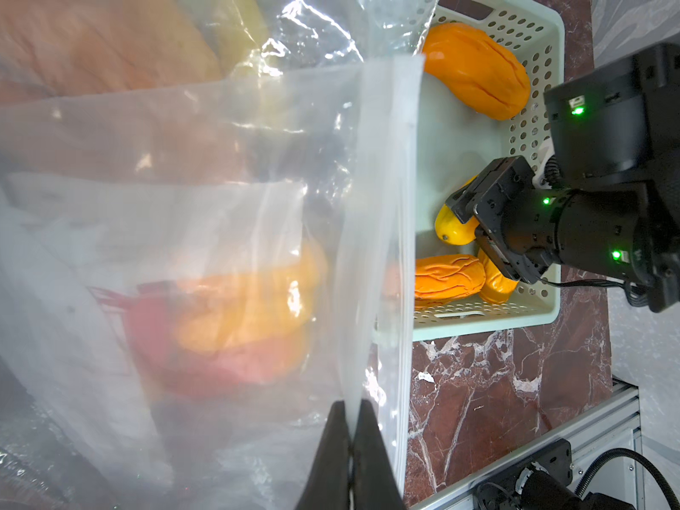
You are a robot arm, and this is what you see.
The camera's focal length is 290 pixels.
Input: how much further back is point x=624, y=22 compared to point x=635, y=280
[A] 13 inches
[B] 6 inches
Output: [A] 13 inches
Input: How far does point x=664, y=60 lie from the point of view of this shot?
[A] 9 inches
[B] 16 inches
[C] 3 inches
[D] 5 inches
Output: [D] 5 inches
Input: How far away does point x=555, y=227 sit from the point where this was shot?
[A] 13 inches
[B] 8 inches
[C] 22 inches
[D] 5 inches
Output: [B] 8 inches
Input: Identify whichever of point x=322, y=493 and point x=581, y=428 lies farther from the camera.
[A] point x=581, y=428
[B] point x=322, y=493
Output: [A] point x=581, y=428
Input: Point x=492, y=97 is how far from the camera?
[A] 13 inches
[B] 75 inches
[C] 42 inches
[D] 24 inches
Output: [A] 13 inches
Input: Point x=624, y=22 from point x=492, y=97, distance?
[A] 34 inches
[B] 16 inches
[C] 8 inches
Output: [B] 16 inches
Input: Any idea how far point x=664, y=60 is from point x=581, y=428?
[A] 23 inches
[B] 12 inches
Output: [A] 23 inches
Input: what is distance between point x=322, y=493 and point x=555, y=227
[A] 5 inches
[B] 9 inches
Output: [B] 9 inches
